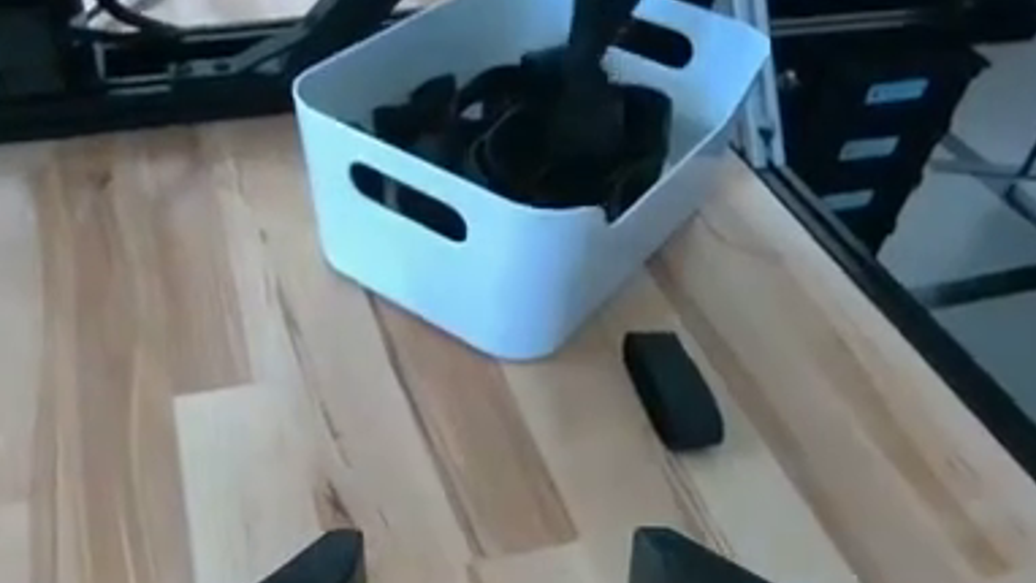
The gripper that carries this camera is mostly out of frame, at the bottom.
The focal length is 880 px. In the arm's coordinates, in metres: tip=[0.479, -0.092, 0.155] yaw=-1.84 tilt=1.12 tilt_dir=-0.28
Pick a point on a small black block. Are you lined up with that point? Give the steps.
Small black block: at (673, 389)
Spot straight below the gripper: below the picture
Offset right in the picture ≈ 0.088 m
Offset up in the picture ≈ 0.186 m
Picture right, in the arm's axes = (cos(yaw), sin(yaw)) = (cos(-1.84), sin(-1.84)) = (-0.266, -0.964)
Picture up, in the arm's axes = (-sin(yaw), cos(yaw)) = (0.964, -0.266)
Move = offset right × picture right + offset up × picture up = 0.088 × (-0.266, -0.964) + 0.186 × (0.964, -0.266) = (0.156, -0.134) m
Goal = tip + move = (0.479, -0.092) + (0.156, -0.134) = (0.635, -0.226) m
Length of the move = √(0.156² + (-0.134)²) = 0.206 m
Lined up (within 0.02 m)? 0.206 ≥ 0.02, so no
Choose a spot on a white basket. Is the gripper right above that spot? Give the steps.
White basket: at (511, 286)
Spot straight below the gripper: below the picture
Offset right in the picture ≈ 0.023 m
Offset up in the picture ≈ 0.206 m
Picture right, in the arm's axes = (cos(yaw), sin(yaw)) = (cos(-1.84), sin(-1.84)) = (-0.266, -0.964)
Picture up, in the arm's axes = (-sin(yaw), cos(yaw)) = (0.964, -0.266)
Move = offset right × picture right + offset up × picture up = 0.023 × (-0.266, -0.964) + 0.206 × (0.964, -0.266) = (0.192, -0.077) m
Goal = tip + move = (0.479, -0.092) + (0.192, -0.077) = (0.671, -0.169) m
Length of the move = √(0.192² + (-0.077)²) = 0.207 m
Lined up (within 0.02 m)? 0.207 ≥ 0.02, so no
